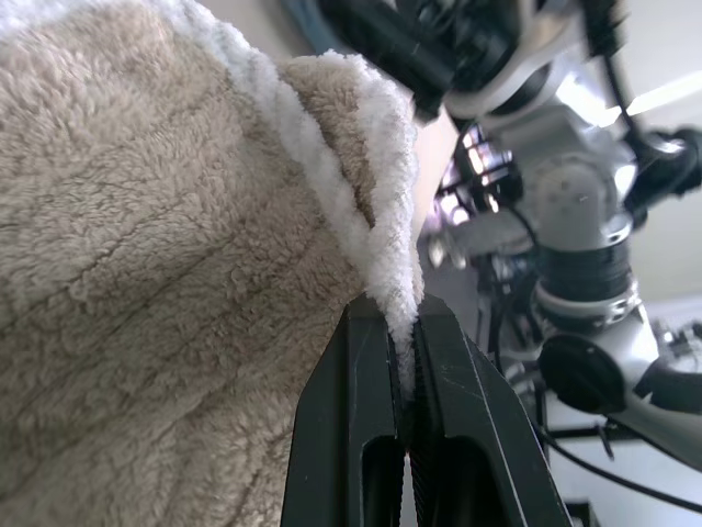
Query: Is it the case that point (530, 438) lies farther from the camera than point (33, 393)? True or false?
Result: False.
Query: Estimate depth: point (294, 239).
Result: Approximately 0.105m.
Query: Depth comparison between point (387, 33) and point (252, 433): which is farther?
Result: Point (387, 33).
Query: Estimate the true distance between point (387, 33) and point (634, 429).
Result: Approximately 0.312m.
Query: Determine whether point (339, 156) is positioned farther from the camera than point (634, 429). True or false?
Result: False.
